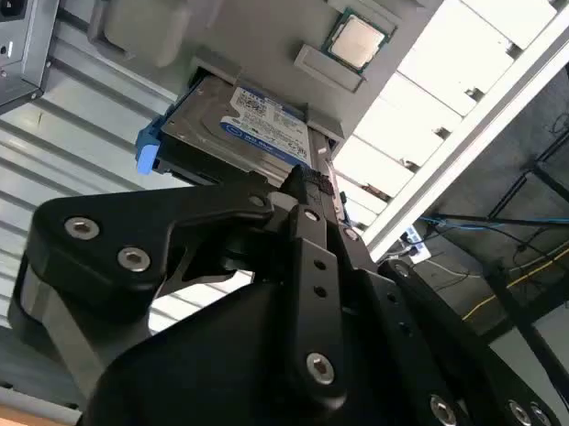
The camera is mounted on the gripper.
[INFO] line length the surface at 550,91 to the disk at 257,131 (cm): 126.0
